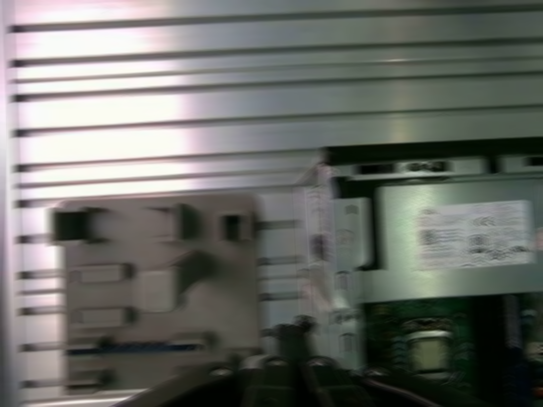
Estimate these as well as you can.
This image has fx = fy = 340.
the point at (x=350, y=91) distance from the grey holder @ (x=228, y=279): 25.3 cm
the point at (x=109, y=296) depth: 36.4 cm
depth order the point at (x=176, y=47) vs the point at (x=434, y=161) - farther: The point at (x=176, y=47)
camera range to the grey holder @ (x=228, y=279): 36.8 cm
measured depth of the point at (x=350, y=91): 38.3 cm
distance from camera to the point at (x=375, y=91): 38.4 cm
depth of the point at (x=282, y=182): 37.9 cm
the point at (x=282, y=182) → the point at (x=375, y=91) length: 15.0 cm
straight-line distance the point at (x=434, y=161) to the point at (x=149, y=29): 34.3 cm
